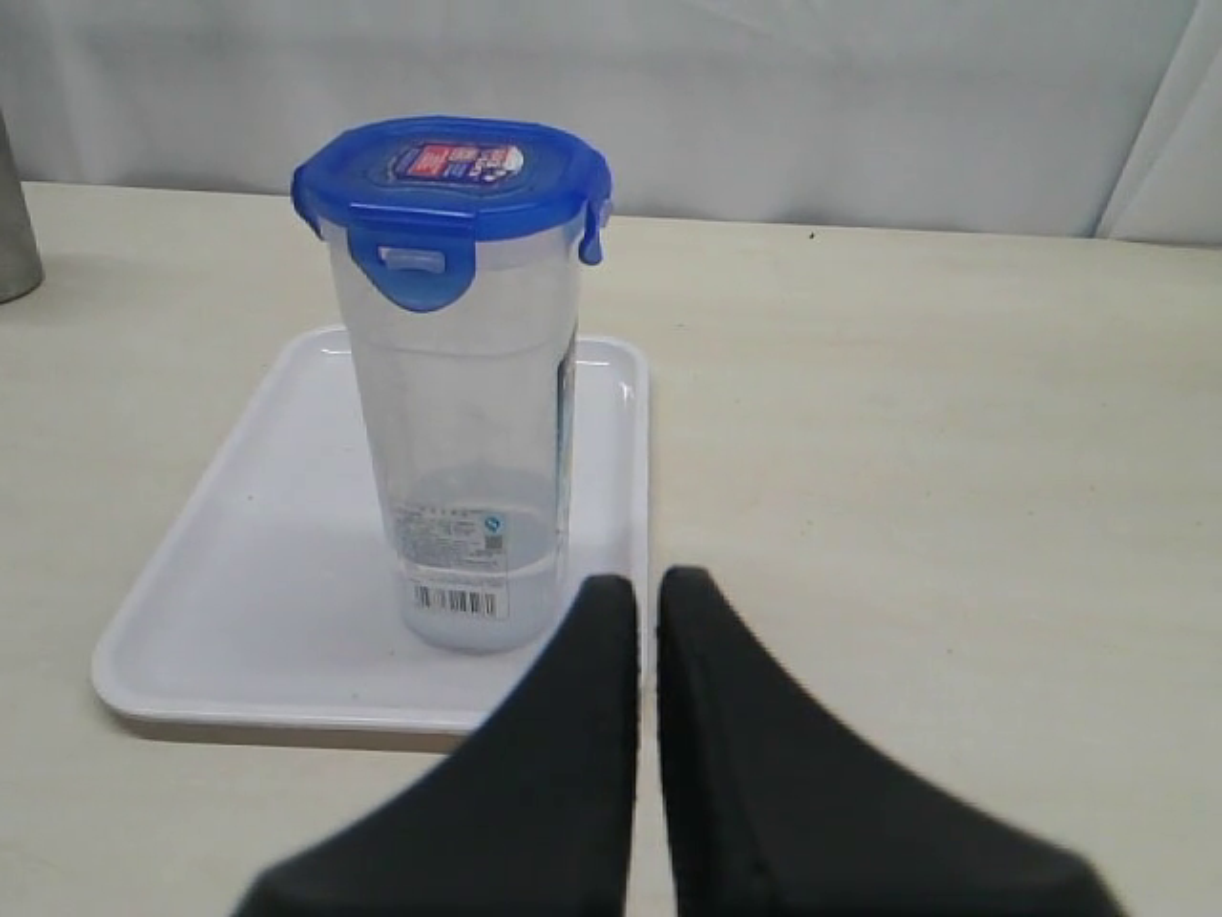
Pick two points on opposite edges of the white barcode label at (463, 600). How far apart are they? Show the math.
Real size ~ 3.5 cm
Edges: (414, 596), (507, 604)
Size in pixels = sqrt((507 - 414)**2 + (604 - 596)**2) = 93 px
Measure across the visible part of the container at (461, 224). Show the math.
Real size ~ 16.9 cm
Edges: (401, 594), (460, 118)
Size in pixels = sqrt((460 - 401)**2 + (594 - 118)**2) = 480 px
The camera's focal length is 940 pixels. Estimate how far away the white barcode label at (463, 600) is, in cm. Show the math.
Depth = focal length * real size / size in pixels = 940 * 3.5 / 93 = 35.4 cm
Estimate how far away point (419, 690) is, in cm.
34.1
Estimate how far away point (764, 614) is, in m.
0.38
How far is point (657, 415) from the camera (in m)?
0.49
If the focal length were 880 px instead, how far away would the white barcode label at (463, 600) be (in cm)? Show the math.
Depth = focal length * real size / size in pixels = 880 * 3.5 / 93 = 33.1 cm
